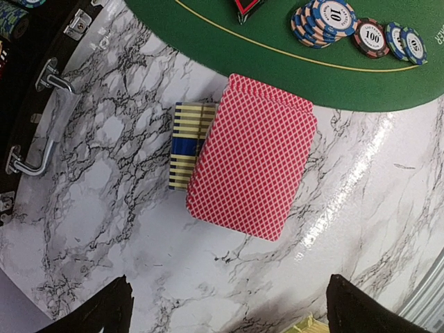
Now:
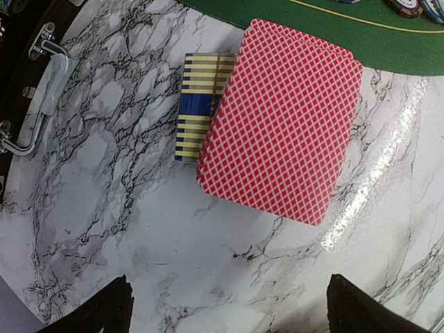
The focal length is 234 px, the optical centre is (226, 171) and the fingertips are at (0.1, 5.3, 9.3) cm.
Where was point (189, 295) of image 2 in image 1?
[180, 289]
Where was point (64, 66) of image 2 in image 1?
[69, 100]
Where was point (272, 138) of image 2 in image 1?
[242, 178]
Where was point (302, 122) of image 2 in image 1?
[264, 167]
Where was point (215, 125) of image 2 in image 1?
[199, 167]
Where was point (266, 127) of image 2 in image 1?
[237, 171]
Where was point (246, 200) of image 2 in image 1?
[222, 222]
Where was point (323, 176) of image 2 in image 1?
[279, 206]
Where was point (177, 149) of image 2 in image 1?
[170, 181]
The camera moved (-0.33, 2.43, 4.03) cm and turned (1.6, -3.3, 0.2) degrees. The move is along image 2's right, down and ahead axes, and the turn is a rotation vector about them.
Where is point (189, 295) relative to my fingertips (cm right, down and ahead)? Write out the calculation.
Match in image 1: (180, 289)
Lens distortion: too large to triangulate
Depth ≈ 15.8 cm
Right of the camera ≈ -2.8 cm
Down from the camera ≈ 9.3 cm
From the fingertips = (right, down, depth) - fingertips = (-2.8, 9.3, 15.8) - (0.1, 5.3, 9.3) = (-2.9, 4.0, 6.5) cm
Between the fingers? no
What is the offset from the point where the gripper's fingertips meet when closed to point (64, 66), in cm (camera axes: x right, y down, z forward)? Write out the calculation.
Match in image 1: (69, 100)
Lens distortion: too large to triangulate
Depth ≈ 14.1 cm
Right of the camera ≈ -12.7 cm
Down from the camera ≈ -8.2 cm
From the fingertips = (right, down, depth) - fingertips = (-12.7, -8.2, 14.1) - (0.1, 5.3, 9.3) = (-12.8, -13.5, 4.8) cm
Between the fingers? no
